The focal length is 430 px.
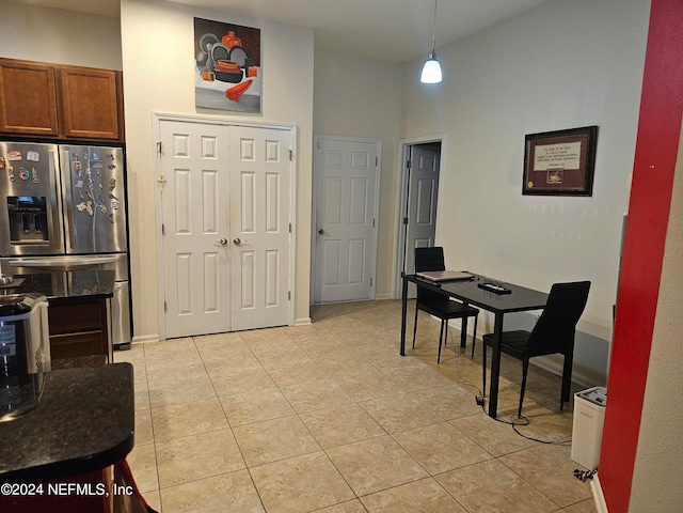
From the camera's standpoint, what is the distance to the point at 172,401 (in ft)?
9.90

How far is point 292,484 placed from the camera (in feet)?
7.23

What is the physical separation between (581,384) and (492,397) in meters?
1.02

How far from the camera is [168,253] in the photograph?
412 centimetres

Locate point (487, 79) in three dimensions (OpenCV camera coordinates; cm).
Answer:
(143, -173, 426)

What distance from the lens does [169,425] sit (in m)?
2.71

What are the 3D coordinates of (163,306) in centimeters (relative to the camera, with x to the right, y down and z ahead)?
(-170, 47, 415)

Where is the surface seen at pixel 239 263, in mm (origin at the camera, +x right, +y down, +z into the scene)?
(-1037, 71, 4414)

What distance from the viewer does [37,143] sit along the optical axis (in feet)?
11.5

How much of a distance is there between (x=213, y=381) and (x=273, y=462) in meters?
1.16

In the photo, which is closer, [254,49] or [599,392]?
[599,392]

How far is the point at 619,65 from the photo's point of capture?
3.09 m

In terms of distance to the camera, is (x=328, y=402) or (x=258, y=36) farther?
(x=258, y=36)

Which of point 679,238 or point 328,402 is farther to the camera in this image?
point 328,402

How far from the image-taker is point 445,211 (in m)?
4.91

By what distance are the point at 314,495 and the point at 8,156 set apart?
134 inches

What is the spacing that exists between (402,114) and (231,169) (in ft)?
8.26

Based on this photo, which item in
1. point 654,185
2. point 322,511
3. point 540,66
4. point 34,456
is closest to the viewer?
point 34,456

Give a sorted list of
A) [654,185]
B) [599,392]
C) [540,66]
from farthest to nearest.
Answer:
[540,66] > [599,392] > [654,185]

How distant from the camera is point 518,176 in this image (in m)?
3.96

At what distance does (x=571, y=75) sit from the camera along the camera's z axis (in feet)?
11.3

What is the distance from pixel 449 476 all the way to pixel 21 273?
11.6 ft

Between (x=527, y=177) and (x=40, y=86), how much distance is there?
4.18 metres
